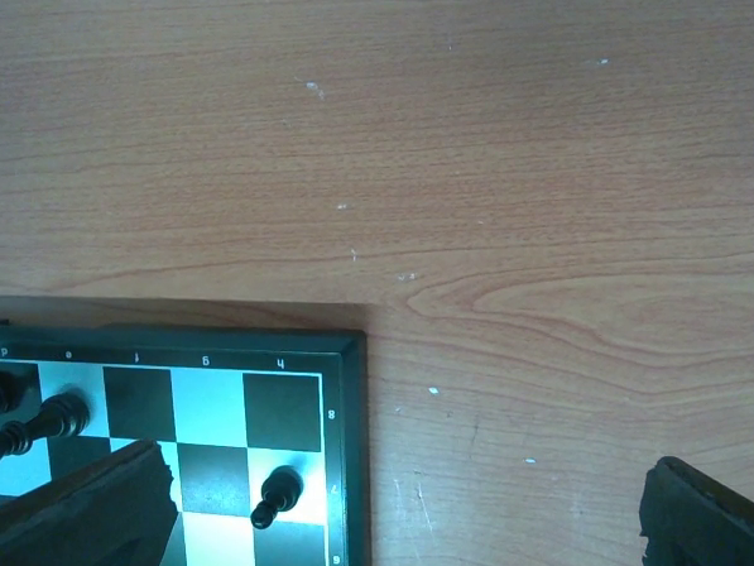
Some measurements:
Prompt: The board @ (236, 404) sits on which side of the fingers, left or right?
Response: left

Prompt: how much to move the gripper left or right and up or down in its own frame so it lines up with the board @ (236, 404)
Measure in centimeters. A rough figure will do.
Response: 7 cm left and 5 cm down

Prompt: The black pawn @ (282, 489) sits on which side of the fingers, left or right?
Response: left

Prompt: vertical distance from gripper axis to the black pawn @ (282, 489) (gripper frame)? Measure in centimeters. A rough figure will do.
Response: 8 cm down

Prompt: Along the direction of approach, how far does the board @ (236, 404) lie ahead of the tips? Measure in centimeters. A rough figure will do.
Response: 9 cm

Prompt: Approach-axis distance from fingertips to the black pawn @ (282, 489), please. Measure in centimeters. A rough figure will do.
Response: 7 cm

